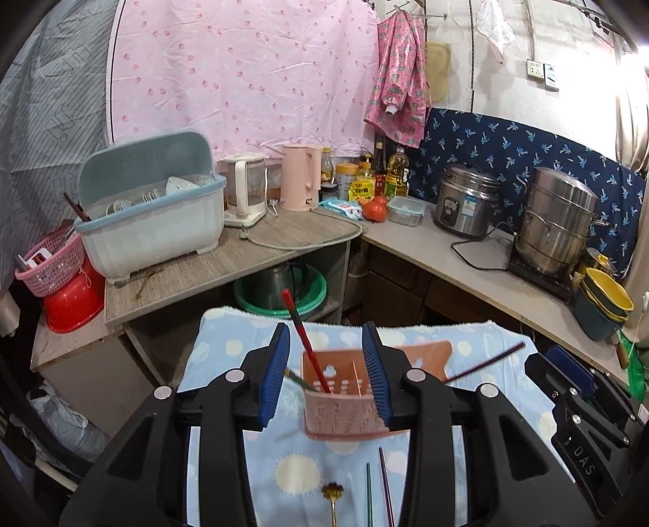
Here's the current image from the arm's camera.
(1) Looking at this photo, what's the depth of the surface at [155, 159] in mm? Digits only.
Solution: 539
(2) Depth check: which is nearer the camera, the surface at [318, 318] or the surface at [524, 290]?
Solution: surface at [524, 290]
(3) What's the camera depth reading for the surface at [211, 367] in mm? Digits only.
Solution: 371
